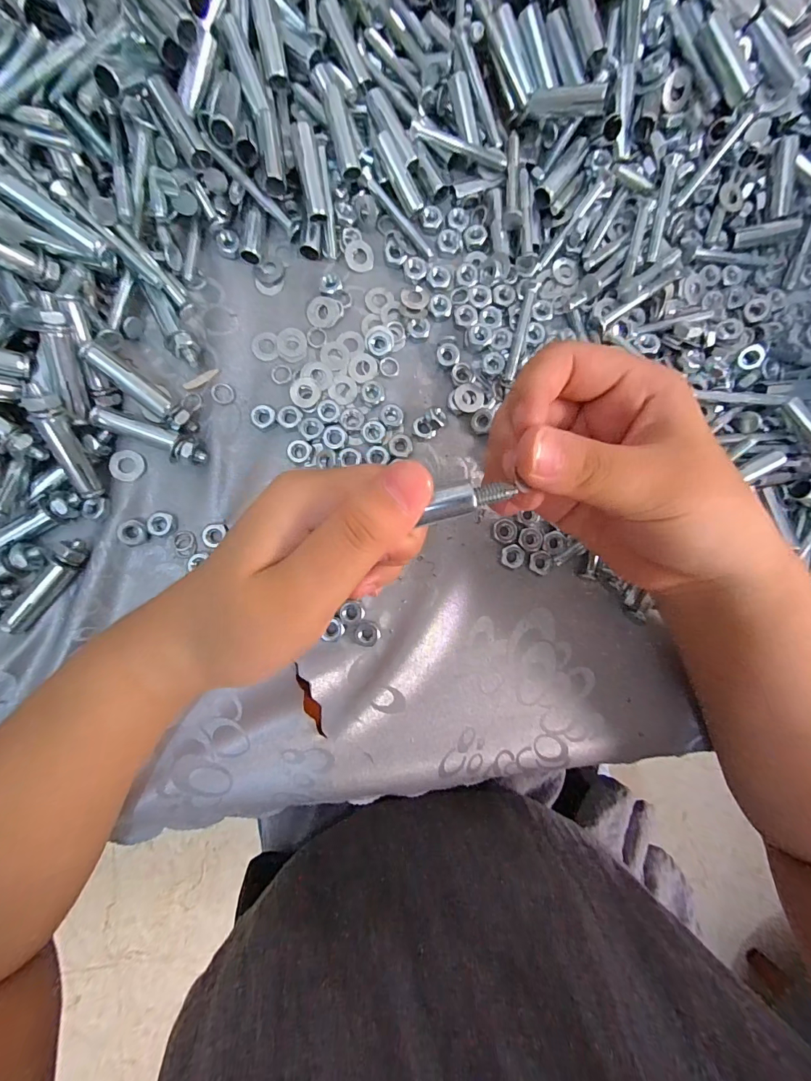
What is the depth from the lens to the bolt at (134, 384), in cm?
20.5
